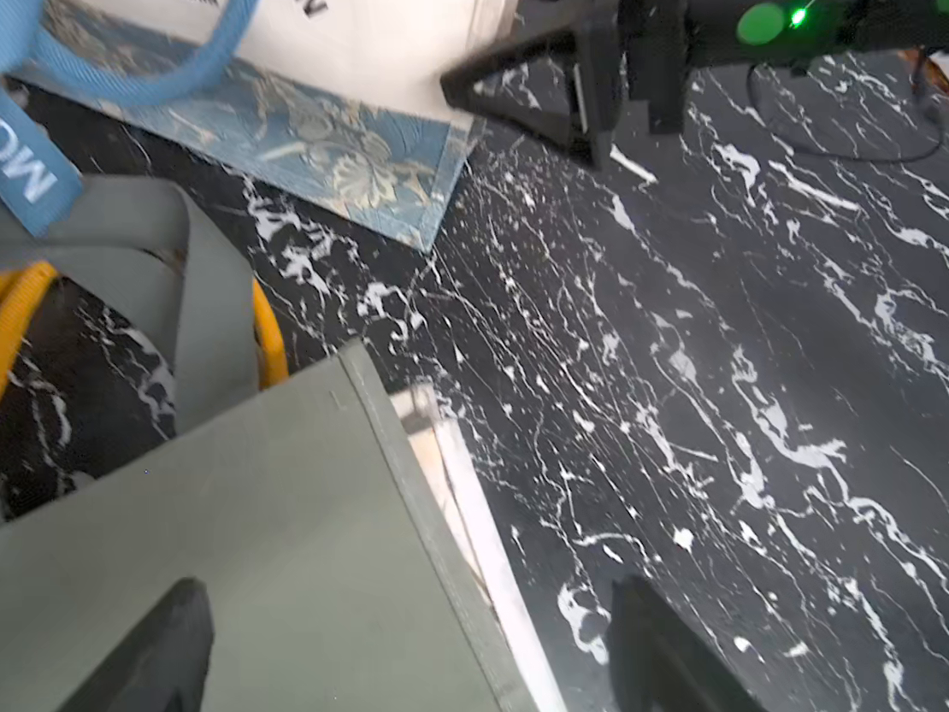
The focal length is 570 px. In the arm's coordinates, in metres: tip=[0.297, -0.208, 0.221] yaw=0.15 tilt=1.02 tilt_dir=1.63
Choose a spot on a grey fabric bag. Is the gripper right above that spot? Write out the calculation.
Grey fabric bag: at (367, 700)
Spot straight below the gripper: (358, 637)
Gap right in the picture ~ 0.005 m
Gap up in the picture ~ -0.020 m
Picture right, in the arm's axes = (cos(yaw), sin(yaw)) = (cos(0.15), sin(0.15)) = (0.989, 0.149)
Picture up, in the arm's axes = (-sin(yaw), cos(yaw)) = (-0.149, 0.989)
Move = gap right * picture right + gap up * picture up = 0.005 * (0.989, 0.149) + (-0.020) * (-0.149, 0.989) = (0.008, -0.019) m
Goal = tip + move = (0.297, -0.208) + (0.008, -0.019) = (0.305, -0.227) m
Length of the move = sqrt(0.008**2 + (-0.019)**2) = 0.021 m
Lined up (within 0.02 m)? 0.021 >= 0.02, so no
